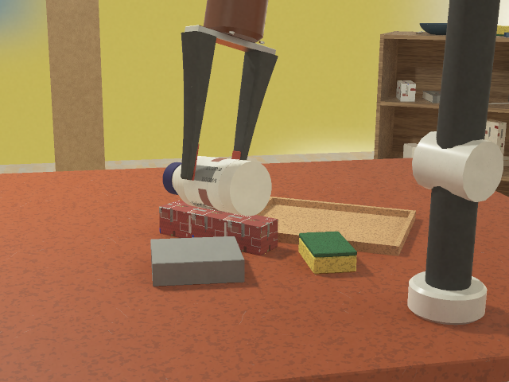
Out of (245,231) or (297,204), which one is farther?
(297,204)

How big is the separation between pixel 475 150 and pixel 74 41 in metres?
3.692

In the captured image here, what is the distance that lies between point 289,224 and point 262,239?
0.488 ft

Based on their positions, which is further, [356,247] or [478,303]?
[356,247]

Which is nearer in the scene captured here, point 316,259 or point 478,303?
point 478,303

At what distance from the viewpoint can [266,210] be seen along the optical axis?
1276 millimetres

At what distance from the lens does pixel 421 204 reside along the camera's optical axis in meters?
1.332

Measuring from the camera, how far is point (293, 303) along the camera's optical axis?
0.900 metres

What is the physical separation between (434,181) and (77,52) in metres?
3.655

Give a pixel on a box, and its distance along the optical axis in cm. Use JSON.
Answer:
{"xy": [219, 224], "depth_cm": 108.9}

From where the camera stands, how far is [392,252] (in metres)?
1.070

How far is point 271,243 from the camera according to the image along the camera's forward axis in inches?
42.66

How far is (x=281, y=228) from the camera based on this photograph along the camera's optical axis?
3.874ft

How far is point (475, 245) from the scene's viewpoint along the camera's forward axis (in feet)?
3.667

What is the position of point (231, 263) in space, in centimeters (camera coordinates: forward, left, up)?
(95.5, 2.9, -9.2)

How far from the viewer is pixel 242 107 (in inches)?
26.61

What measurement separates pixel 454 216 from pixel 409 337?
14.1 cm

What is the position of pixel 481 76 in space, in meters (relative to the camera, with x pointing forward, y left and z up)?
(0.795, -0.239, 0.120)
